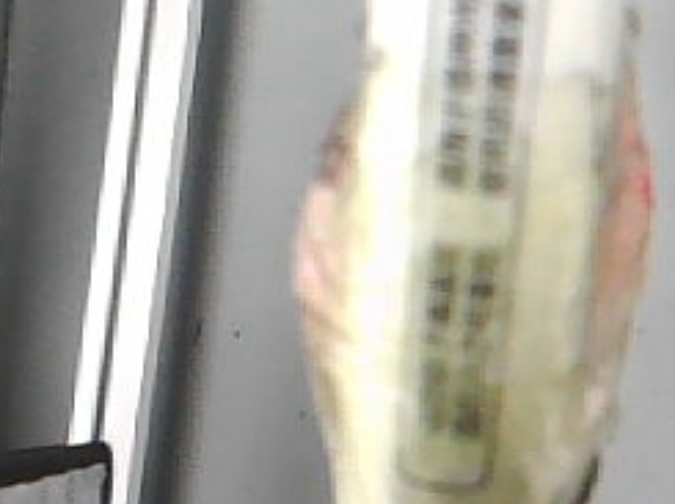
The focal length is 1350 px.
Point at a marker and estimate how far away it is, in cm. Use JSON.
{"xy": [472, 232], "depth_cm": 7.6}
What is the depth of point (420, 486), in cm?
8.4
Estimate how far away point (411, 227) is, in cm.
7.7
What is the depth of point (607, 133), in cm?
7.7
